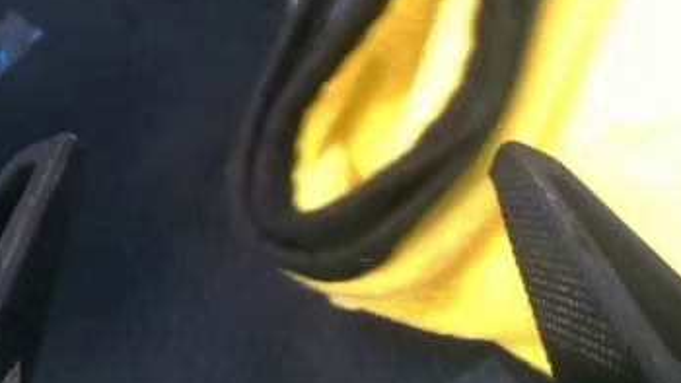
The depth of point (x=351, y=222) is 17.4 centimeters.
The camera sees the yellow towel at pixel (x=674, y=28) at a depth of 18.0 centimeters.
Point (x=183, y=306) lies at roughly 20.3 centimeters from the camera.
The camera is separated from point (x=234, y=282) by 20.1 centimeters.
